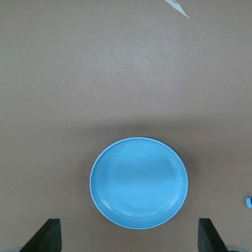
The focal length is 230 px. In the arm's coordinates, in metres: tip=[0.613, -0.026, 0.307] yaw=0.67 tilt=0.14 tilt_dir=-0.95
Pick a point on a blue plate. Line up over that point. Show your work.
Blue plate: pixel (139, 183)
Where the gripper would land: (140, 131)
Offset right in the picture ~ -0.005 m
Offset up in the picture ~ -0.107 m
Picture right, in the arm's axes = (cos(yaw), sin(yaw)) = (cos(0.67), sin(0.67)) = (0.784, 0.621)
Picture up, in the arm's axes = (-sin(yaw), cos(yaw)) = (-0.621, 0.784)
Move = offset right * picture right + offset up * picture up = -0.005 * (0.784, 0.621) + (-0.107) * (-0.621, 0.784) = (0.063, -0.087) m
Target = tip + move = (0.613, -0.026) + (0.063, -0.087) = (0.676, -0.113) m
Length of the move = sqrt(0.063**2 + (-0.087)**2) = 0.107 m
Lined up already (within 0.02 m)? 0.107 >= 0.02, so no
